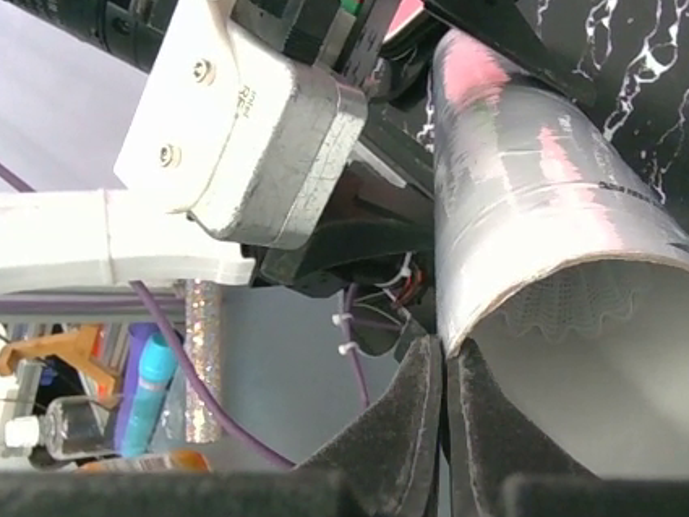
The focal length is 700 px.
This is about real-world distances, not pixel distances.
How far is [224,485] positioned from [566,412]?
5.90 inches

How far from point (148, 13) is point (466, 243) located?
130 mm

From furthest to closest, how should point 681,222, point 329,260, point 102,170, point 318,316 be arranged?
point 102,170
point 318,316
point 681,222
point 329,260

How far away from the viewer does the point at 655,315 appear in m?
0.168

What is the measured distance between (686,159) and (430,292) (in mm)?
230

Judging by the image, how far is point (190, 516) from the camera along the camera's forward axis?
3.4 centimetres

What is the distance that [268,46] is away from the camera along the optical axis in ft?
0.485

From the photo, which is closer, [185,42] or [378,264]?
[185,42]

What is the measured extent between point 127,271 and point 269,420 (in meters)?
0.324

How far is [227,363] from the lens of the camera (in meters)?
0.822

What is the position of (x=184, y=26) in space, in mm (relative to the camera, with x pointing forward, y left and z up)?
(154, 33, 49)

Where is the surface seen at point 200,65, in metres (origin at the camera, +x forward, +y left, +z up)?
(0.153, 0.029, 0.040)

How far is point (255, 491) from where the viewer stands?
0.114ft

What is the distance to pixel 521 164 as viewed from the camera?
0.168 meters

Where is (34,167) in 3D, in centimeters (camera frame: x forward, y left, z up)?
(73.1, 29.6, 8.8)

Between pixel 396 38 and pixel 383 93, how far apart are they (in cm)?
5.8

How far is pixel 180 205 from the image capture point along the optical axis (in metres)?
0.157

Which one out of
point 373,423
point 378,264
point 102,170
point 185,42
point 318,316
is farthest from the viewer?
point 102,170

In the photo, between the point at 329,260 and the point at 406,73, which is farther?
the point at 406,73

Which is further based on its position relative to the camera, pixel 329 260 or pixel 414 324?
pixel 414 324

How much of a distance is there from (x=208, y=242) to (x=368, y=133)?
0.226 meters

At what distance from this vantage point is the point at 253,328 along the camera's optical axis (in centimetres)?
77.6

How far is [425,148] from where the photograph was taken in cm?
56.2
